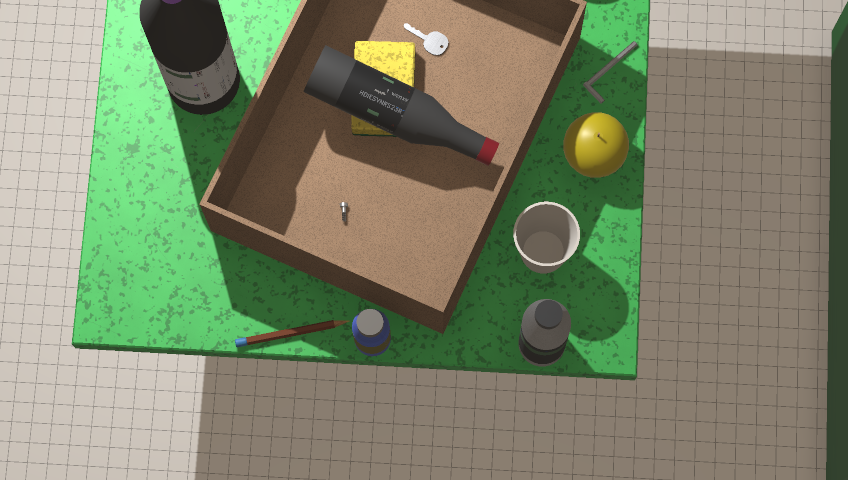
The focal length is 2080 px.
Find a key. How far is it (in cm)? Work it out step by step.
Pixel: (431, 40)
Edge pixels: (406, 23), (445, 49)
Size in the image = √((445 − 406)² + (49 − 23)²) = 47 px
Physical size ≈ 5.7 cm
Depth = focal length × physical size ÷ size in the image = 2080 × 5.7 ÷ 47 = 252.3 cm
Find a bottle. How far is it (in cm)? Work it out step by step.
Pixel: (392, 106)
Edge pixels: (314, 68), (494, 154)
Size in the image = √((494 − 314)² + (154 − 68)²) = 199 px
Physical size ≈ 23.1 cm
Depth = focal length × physical size ÷ size in the image = 2080 × 23.1 ÷ 199 = 241.4 cm
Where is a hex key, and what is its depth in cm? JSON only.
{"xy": [605, 70], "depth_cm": 248.4}
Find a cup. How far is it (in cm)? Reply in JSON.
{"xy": [546, 236], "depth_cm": 243.7}
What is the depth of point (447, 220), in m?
2.44
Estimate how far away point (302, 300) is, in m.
2.42
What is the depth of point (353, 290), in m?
2.40
